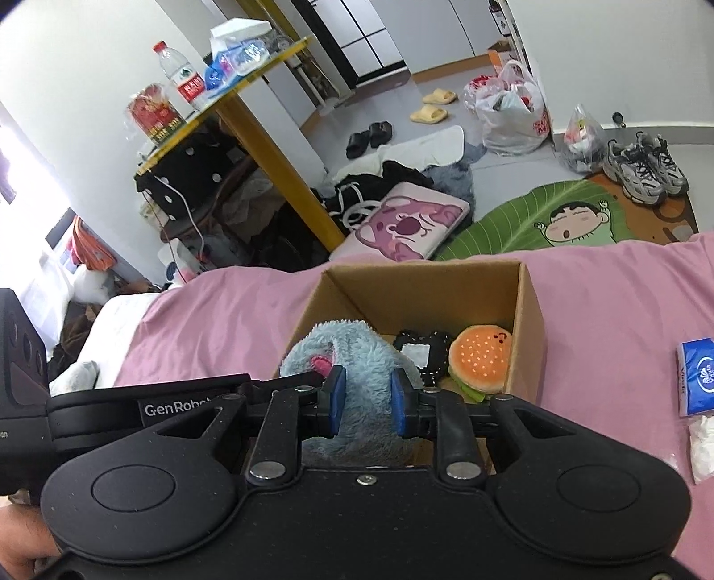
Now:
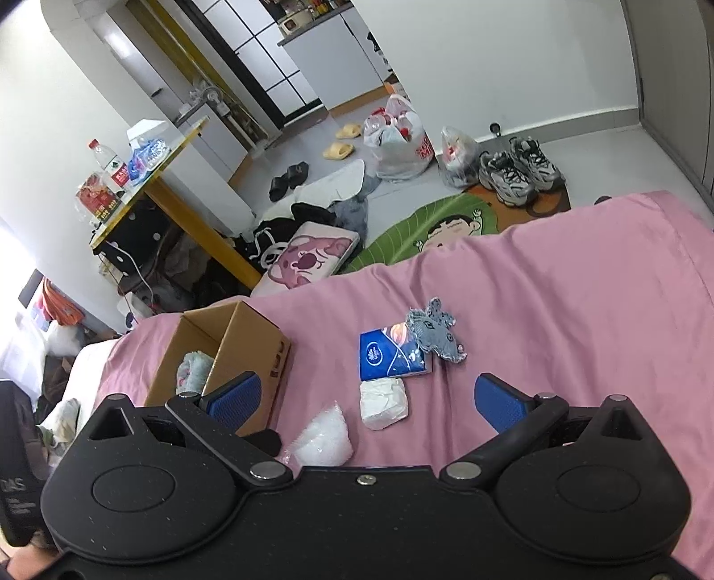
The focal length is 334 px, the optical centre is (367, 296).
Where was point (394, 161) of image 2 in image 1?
[509, 130]
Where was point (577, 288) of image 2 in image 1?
out of view
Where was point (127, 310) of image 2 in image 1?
[170, 260]
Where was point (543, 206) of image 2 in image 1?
[669, 210]
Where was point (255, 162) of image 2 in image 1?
[323, 119]
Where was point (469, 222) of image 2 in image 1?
[596, 212]
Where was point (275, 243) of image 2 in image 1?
[363, 201]
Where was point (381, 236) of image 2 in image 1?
[494, 211]
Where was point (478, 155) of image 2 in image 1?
[605, 142]
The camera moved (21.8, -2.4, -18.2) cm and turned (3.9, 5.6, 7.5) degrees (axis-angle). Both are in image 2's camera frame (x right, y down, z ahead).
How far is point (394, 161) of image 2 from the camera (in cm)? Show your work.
Same point in image 1: (509, 130)
Lens distortion: too large to triangulate
Depth ≈ 126.5 cm
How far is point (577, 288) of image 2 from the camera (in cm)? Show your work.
Same point in image 1: out of view, so can't triangulate
Depth ≈ 26.2 cm
